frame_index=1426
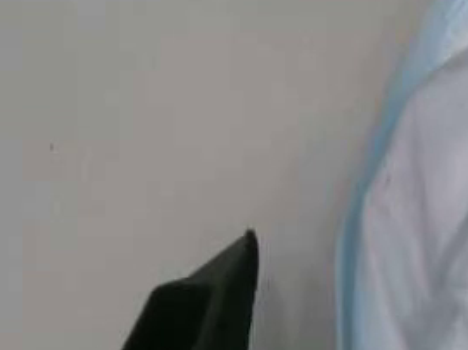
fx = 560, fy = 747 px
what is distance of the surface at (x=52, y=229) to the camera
approximately 6.0 inches
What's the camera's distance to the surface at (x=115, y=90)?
approximately 7.1 inches
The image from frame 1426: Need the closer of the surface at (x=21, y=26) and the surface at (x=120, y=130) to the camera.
the surface at (x=120, y=130)
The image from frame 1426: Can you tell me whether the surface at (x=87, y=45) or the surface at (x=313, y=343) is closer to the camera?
the surface at (x=313, y=343)
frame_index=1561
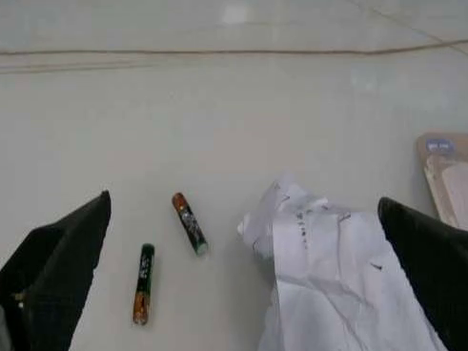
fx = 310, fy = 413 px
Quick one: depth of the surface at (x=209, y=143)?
approximately 11.1 inches
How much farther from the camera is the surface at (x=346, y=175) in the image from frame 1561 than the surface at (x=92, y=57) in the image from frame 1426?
2.6 inches
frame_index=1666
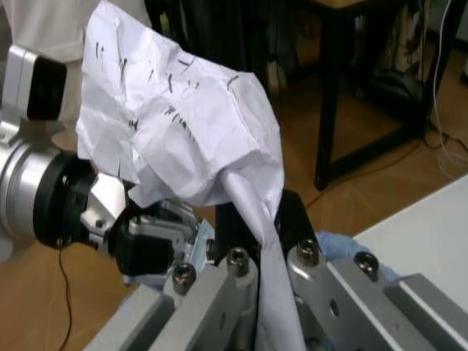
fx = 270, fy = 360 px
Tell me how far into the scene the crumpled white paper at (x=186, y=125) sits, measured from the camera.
approximately 4.3 inches
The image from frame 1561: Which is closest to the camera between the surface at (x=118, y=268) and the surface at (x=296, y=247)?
the surface at (x=296, y=247)
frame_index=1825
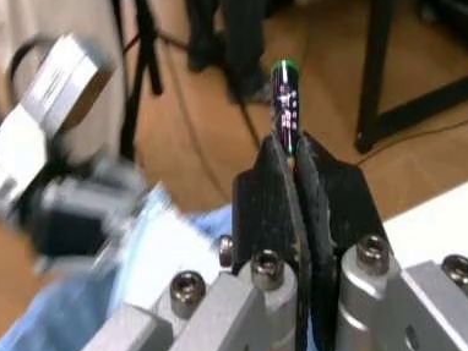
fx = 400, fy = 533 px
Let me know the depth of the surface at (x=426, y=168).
approximately 53.6 inches
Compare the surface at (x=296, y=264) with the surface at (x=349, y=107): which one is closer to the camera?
the surface at (x=296, y=264)
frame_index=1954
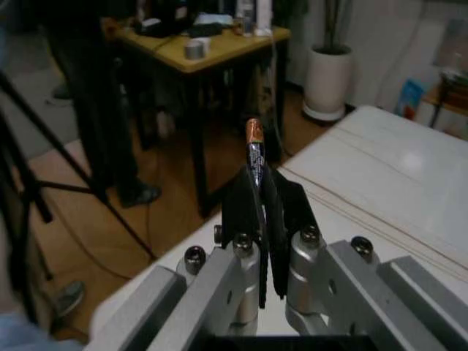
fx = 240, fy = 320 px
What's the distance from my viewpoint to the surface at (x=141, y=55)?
approximately 54.5 inches
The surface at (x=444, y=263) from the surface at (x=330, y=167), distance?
approximately 8.6 inches
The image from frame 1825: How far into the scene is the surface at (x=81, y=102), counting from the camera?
approximately 9.7 inches
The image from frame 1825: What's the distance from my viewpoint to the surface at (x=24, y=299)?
approximately 48.6 inches
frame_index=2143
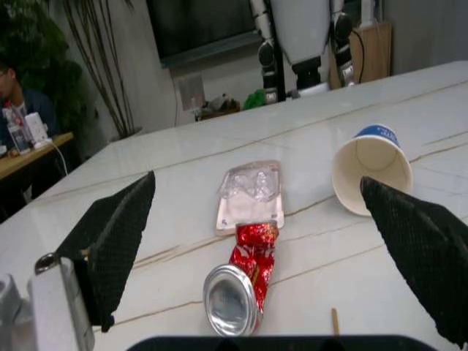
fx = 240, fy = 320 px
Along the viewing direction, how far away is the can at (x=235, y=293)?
approximately 8.5 inches
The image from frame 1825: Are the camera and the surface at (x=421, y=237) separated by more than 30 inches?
no
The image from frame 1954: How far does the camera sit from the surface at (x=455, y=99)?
approximately 53.0 inches
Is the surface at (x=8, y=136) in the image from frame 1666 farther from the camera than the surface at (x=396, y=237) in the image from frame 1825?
no
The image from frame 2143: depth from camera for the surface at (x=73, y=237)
approximately 3.1 inches
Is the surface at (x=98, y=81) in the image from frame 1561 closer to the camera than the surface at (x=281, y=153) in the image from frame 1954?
yes
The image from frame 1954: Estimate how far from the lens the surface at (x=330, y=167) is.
approximately 19.6 inches
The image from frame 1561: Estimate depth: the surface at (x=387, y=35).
approximately 14.3 inches
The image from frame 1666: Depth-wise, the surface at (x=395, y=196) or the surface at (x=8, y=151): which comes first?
the surface at (x=8, y=151)
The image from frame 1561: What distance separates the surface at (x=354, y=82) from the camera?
approximately 12.7 inches
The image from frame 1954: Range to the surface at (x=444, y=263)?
approximately 13.3 inches
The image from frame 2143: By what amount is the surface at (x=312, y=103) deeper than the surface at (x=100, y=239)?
approximately 26.3 inches
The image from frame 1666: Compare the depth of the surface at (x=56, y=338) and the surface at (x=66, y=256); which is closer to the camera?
the surface at (x=56, y=338)
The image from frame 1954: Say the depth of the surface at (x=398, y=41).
approximately 70.5 inches
